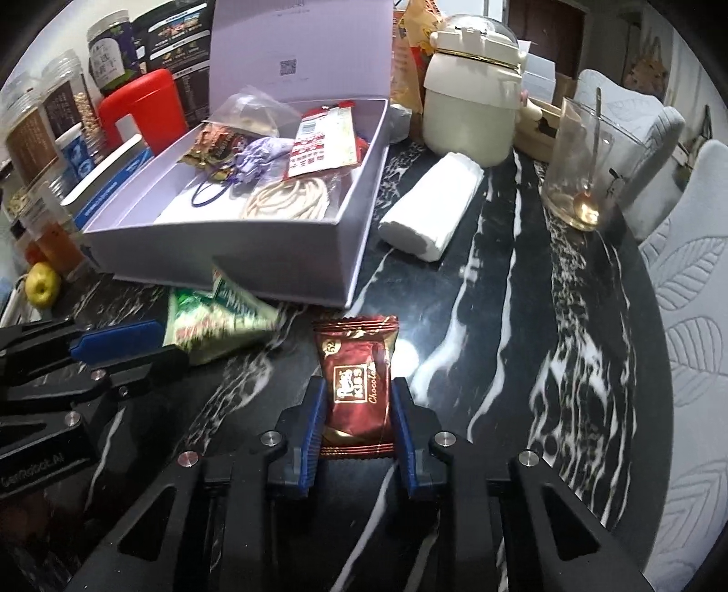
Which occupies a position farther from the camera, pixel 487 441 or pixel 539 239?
pixel 539 239

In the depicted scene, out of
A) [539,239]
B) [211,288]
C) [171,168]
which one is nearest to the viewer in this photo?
[211,288]

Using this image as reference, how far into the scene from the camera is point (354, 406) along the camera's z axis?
110mm

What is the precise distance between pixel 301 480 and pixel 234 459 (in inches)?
0.91

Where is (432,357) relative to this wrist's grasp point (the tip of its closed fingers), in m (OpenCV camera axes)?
(0.037, -0.013, 0.009)

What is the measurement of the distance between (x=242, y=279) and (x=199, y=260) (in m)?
0.029

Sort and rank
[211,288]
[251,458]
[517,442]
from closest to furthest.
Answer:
[251,458]
[517,442]
[211,288]

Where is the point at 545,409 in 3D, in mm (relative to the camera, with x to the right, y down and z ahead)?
(98, 51, 117)

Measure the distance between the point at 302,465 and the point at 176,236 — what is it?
132 millimetres

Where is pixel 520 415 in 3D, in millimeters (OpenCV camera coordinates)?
(81, 52, 117)

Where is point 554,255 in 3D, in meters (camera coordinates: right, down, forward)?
(0.153, -0.043, 0.176)

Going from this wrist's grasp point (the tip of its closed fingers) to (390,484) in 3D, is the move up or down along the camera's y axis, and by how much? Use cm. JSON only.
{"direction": "down", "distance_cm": 3.9}

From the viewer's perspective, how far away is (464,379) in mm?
130

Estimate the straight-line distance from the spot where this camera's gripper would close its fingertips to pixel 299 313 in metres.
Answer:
0.056

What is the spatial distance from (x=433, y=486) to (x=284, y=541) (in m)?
0.081

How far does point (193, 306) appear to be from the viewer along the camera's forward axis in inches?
5.34

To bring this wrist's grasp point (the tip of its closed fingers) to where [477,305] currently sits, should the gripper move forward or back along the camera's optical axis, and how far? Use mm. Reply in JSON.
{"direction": "forward", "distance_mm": 25}

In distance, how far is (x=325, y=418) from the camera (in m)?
0.108

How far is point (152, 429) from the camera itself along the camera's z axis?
0.382ft

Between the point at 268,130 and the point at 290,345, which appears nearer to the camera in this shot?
the point at 290,345

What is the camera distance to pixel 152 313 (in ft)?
0.525

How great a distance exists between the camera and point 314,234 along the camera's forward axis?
115 mm

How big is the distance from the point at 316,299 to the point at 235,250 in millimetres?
52

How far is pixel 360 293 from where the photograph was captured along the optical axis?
0.161 meters

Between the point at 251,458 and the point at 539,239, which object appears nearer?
the point at 251,458

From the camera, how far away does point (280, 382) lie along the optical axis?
133mm
